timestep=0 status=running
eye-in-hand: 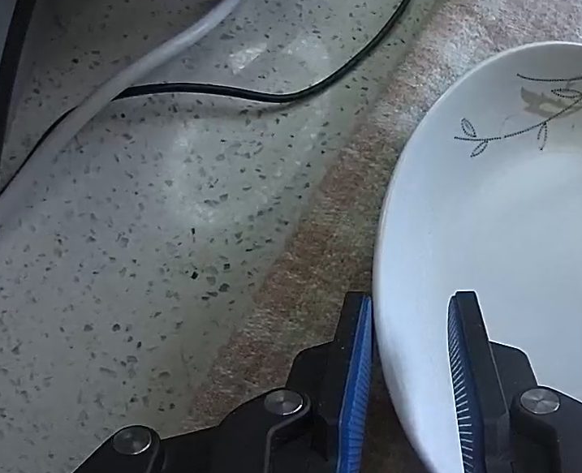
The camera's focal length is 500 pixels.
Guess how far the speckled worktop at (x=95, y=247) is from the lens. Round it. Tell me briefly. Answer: About 0.17 m.
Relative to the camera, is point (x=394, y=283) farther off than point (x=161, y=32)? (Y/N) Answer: N
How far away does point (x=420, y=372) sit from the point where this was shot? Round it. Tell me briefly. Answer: I'd say 0.13 m.
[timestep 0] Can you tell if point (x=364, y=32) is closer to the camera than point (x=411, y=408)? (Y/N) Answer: N
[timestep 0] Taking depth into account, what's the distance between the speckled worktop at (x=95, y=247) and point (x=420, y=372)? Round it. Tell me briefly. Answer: 0.12 m or so.
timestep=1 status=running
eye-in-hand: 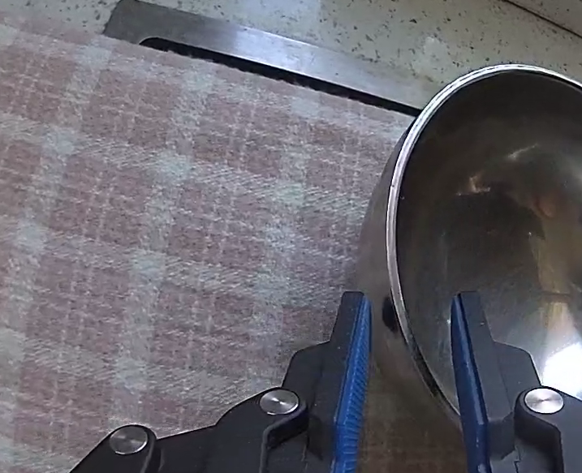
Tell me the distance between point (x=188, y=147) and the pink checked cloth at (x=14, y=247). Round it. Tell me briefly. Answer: It's about 0.08 m.
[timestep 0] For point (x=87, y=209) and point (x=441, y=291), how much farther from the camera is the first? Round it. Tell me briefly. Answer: Point (x=87, y=209) is 0.03 m farther back.
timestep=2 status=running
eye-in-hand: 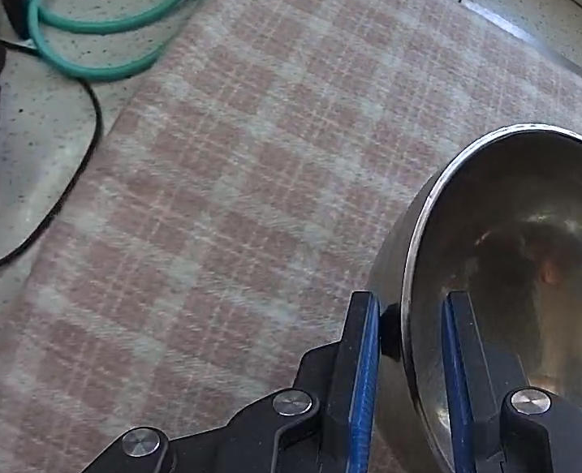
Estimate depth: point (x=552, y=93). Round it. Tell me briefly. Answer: It's roughly 0.30 m from the lens.
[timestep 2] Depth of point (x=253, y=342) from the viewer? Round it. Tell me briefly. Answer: Approximately 0.22 m.
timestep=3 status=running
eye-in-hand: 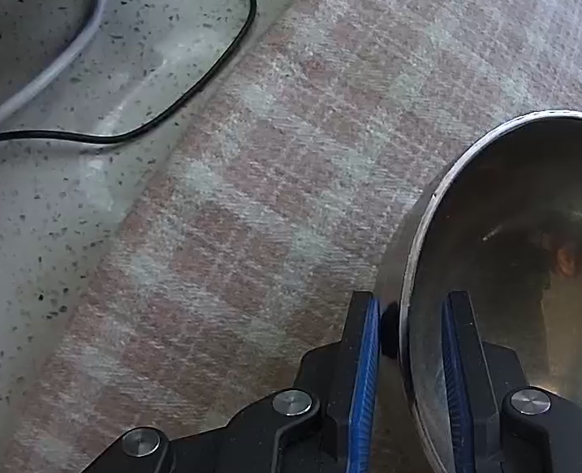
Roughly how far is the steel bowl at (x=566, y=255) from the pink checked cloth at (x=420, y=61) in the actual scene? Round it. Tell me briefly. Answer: I get 0.11 m.
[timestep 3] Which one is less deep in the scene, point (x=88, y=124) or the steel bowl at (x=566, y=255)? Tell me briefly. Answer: The closer one is the steel bowl at (x=566, y=255).
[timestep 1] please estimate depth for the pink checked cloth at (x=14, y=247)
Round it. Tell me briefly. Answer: 0.17 m from the camera.
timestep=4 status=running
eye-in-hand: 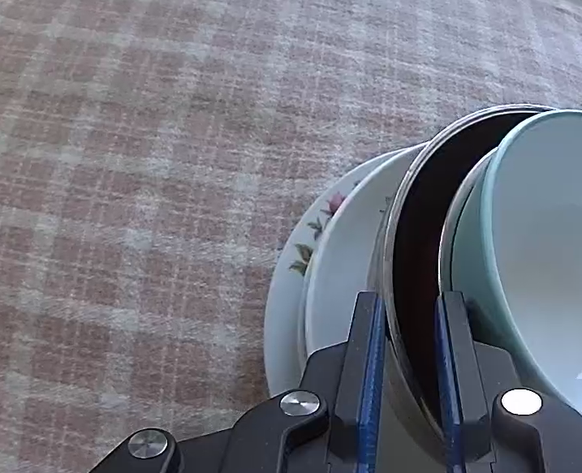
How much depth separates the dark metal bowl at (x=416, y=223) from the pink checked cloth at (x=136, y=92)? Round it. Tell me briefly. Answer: It's 0.12 m deeper.
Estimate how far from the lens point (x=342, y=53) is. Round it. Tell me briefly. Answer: Close to 0.29 m.
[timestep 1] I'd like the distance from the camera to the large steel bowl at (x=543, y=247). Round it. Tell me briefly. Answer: It's roughly 0.17 m from the lens.
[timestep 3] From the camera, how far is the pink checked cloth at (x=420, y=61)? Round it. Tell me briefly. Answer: Looks like 0.21 m.
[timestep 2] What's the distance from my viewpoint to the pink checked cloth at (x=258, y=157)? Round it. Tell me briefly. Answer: About 0.24 m.
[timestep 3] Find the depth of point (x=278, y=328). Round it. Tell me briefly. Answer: Roughly 0.18 m.
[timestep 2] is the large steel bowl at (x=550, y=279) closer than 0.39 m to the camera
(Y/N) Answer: Y
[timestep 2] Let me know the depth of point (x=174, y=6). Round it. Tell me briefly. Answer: 0.29 m or so.
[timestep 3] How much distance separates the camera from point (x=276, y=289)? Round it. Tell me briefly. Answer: I'd estimate 0.18 m.
